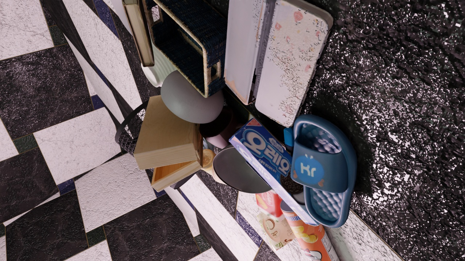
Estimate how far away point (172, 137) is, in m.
0.727
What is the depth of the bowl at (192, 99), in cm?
69.5
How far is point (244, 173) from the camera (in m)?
0.702
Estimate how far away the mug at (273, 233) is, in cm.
84.1
